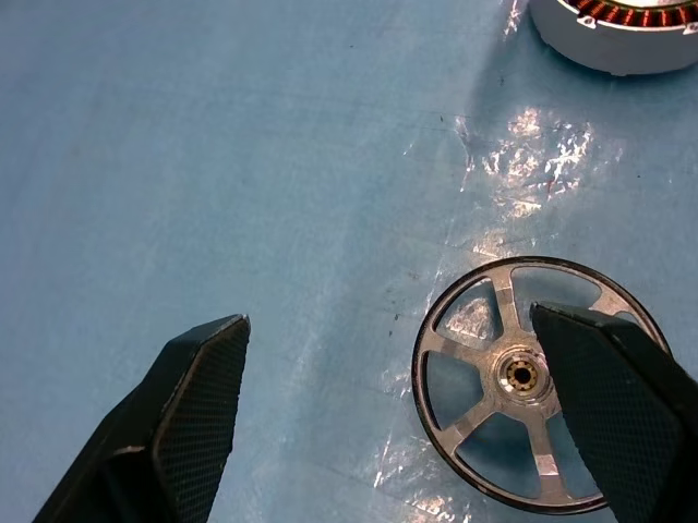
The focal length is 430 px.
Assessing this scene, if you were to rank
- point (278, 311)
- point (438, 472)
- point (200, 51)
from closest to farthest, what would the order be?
point (438, 472), point (278, 311), point (200, 51)

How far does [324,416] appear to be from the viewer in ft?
0.596

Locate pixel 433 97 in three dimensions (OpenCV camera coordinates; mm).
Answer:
(39, -77, 196)

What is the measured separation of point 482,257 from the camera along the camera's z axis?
17.6 cm

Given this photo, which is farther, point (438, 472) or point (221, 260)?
point (221, 260)

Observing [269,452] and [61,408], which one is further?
[61,408]

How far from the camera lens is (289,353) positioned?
0.625 ft

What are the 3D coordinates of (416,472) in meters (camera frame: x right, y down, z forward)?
(0.026, 0.082, 0.169)

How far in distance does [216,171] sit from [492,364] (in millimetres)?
159

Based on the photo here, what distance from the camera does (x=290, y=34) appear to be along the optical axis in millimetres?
224

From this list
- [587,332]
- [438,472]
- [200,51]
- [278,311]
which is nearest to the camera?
[587,332]

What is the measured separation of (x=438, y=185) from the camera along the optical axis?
186 millimetres

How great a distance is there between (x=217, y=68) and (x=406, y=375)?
0.188 m

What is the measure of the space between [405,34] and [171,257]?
160mm

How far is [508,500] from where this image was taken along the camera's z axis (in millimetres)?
141

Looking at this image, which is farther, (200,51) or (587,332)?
(200,51)

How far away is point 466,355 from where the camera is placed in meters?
0.155

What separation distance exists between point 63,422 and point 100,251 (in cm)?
8.9

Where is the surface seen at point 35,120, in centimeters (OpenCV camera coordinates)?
(-19.2, -8.9, 26.1)

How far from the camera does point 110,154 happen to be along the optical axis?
0.789 feet

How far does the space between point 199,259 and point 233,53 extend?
11.5 cm

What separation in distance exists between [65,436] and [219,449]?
183 millimetres

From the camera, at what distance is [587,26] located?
167 millimetres
